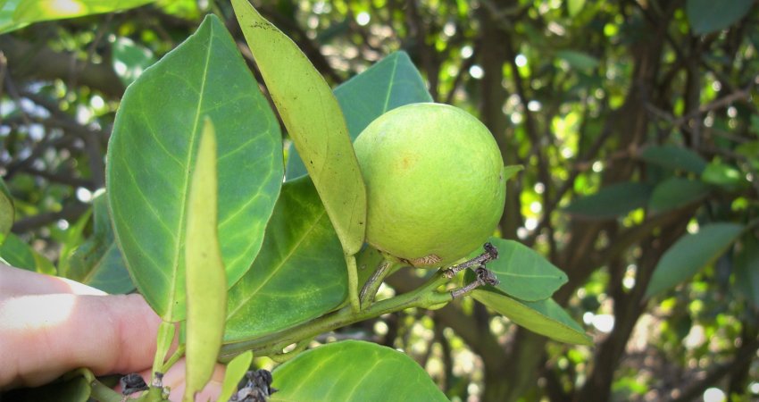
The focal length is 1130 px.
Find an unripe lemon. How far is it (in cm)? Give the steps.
Location: (430, 184)
Endpoints: (420, 104), (441, 264)
Apparent size = √((441 − 420)² + (264 − 104)²) = 161 px
True size ≈ 3.9 cm
Distance = focal length × true size ÷ apparent size = 1130 × 3.9 ÷ 161 = 27.4 cm
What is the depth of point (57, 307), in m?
0.303
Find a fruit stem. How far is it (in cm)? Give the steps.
Location: (341, 320)
Endpoints: (220, 355), (450, 293)
Apparent size = √((450 − 220)² + (355 − 293)²) = 238 px
True size ≈ 6.1 cm
Distance = focal length × true size ÷ apparent size = 1130 × 6.1 ÷ 238 = 29.0 cm
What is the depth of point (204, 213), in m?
0.208
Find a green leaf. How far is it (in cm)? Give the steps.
Location: (173, 154)
Endpoints: (165, 318), (216, 18)
Apparent size = √((216 − 165)² + (318 − 18)²) = 304 px
True size ≈ 7.7 cm
Distance = focal length × true size ÷ apparent size = 1130 × 7.7 ÷ 304 = 28.6 cm
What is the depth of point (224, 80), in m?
0.290
